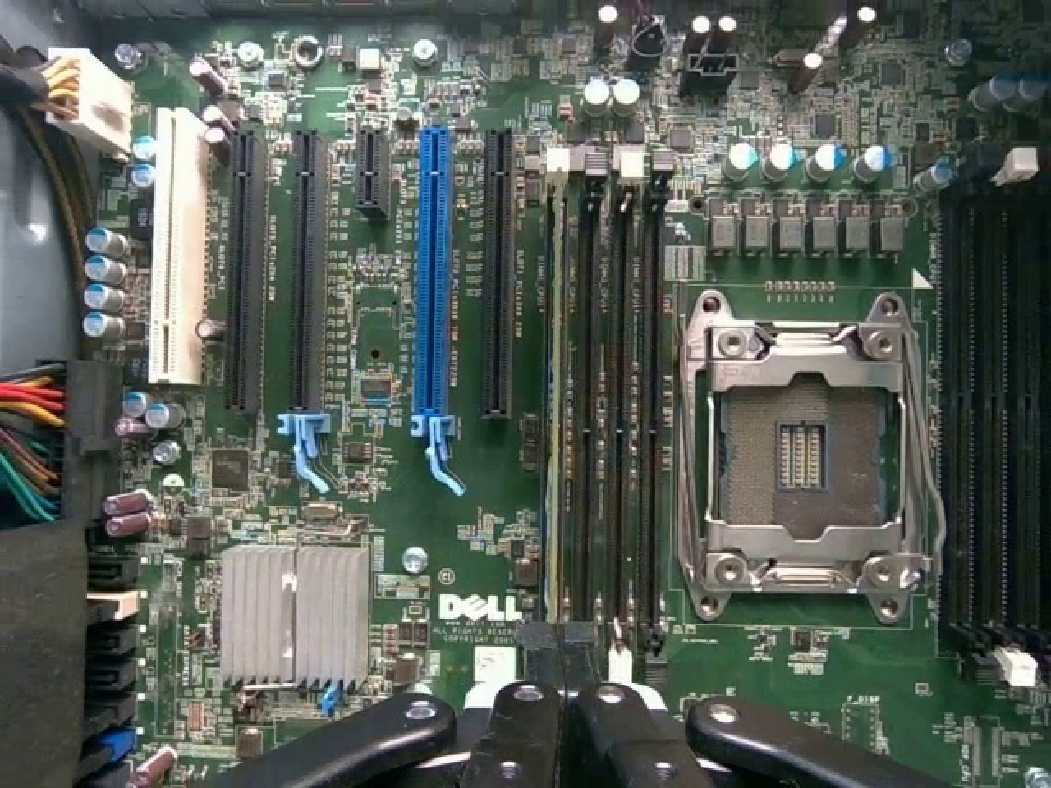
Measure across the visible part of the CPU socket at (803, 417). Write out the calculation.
Actual span ≈ 8.4 cm
Edges: (803, 324), (803, 591)
Span in the image = 591 - 324 = 267 px
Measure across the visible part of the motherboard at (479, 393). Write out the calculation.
Actual span ≈ 26.6 cm
Edges: (123, 393), (945, 393)
Span in the image = 945 - 123 = 822 px
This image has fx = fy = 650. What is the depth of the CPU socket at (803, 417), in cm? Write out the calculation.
Distance from the camera = focal length * actual span / span in the image = 650 * 8.4 / 267 = 20.4 cm
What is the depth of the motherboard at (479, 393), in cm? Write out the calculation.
Distance from the camera = focal length * actual span / span in the image = 650 * 26.6 / 822 = 21.0 cm
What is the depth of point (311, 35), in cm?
21.7
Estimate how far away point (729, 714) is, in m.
0.09
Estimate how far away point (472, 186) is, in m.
0.21
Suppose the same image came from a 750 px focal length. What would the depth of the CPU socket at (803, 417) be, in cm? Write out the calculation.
Distance from the camera = focal length * actual span / span in the image = 750 * 8.4 / 267 = 23.6 cm
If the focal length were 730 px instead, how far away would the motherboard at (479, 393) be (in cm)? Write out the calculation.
Distance from the camera = focal length * actual span / span in the image = 730 * 26.6 / 822 = 23.6 cm
